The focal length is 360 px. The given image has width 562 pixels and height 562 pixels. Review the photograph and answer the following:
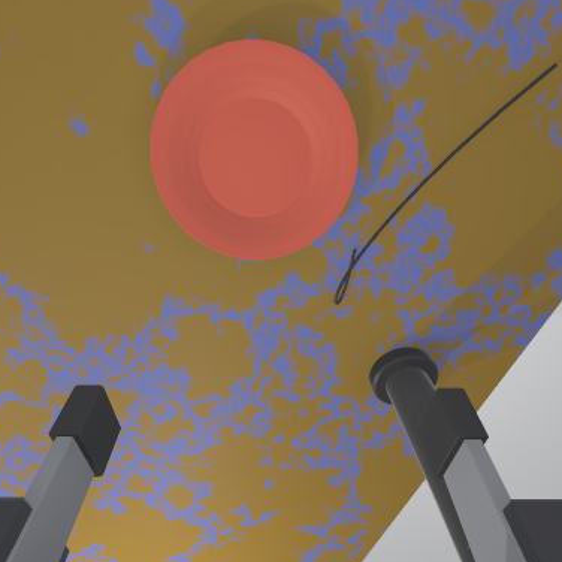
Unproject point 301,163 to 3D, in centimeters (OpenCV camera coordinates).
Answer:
(2.0, -11.4, 35.6)

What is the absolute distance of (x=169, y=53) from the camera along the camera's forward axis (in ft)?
1.019

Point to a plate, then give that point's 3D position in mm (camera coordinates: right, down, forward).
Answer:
[254,150], at (-25, -124, 347)

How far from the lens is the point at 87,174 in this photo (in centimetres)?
34.8

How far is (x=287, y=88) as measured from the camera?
1.053ft

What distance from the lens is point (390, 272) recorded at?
0.423 m

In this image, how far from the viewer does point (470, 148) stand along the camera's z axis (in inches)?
14.42

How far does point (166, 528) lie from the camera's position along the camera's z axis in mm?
621

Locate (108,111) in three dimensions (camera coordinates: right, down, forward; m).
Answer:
(-0.156, -0.152, 0.326)

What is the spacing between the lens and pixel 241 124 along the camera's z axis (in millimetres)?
336

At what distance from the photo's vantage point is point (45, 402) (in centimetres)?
47.1
